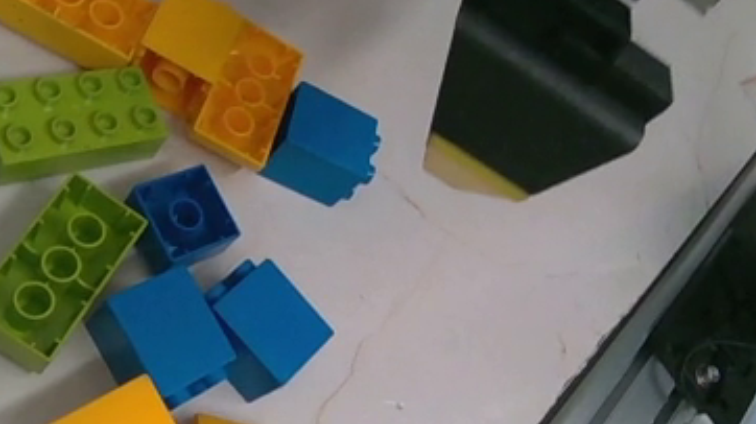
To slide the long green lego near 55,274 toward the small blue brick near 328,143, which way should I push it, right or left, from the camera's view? right
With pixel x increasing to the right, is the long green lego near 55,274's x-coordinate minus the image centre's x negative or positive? negative
